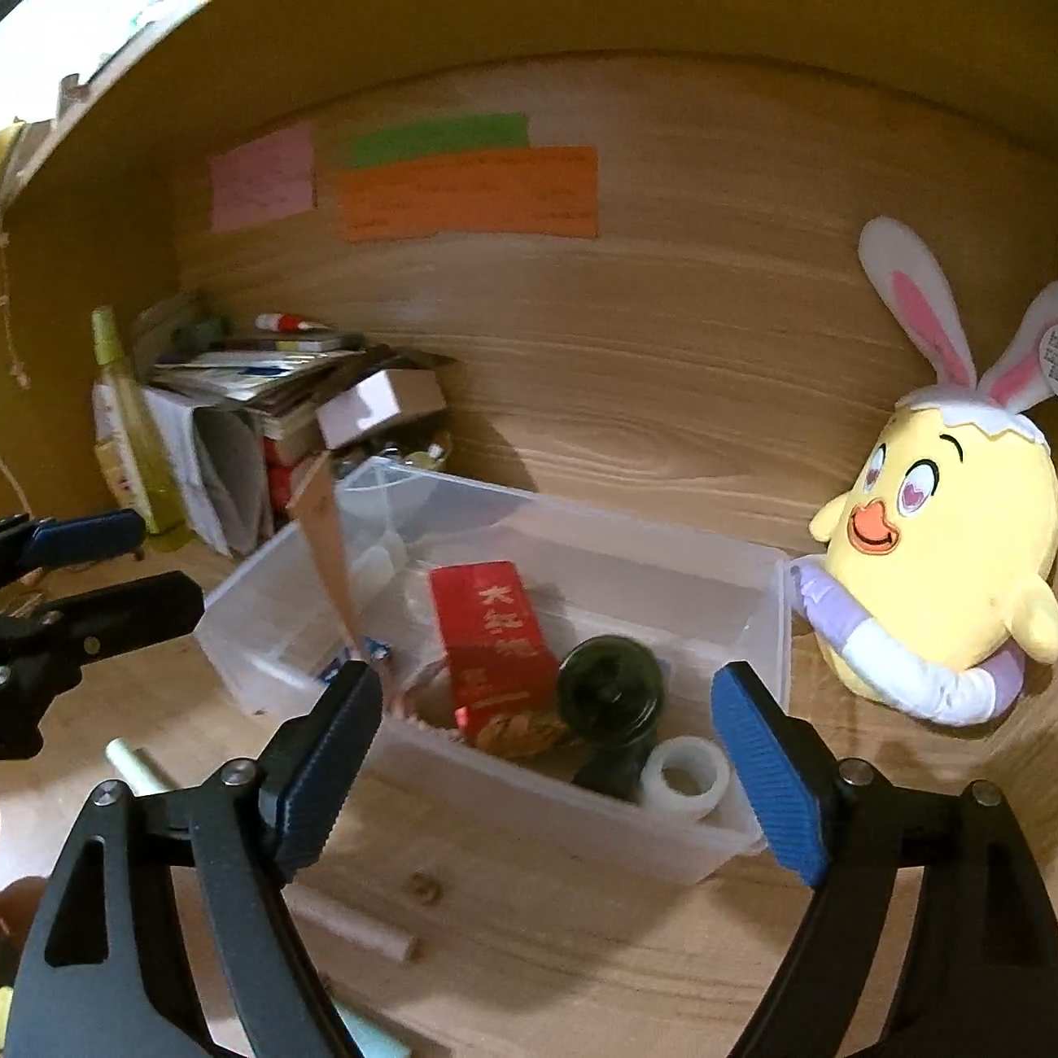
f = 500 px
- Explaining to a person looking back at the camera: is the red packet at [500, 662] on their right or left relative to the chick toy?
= right
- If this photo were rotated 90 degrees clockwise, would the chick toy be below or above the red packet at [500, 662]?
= below
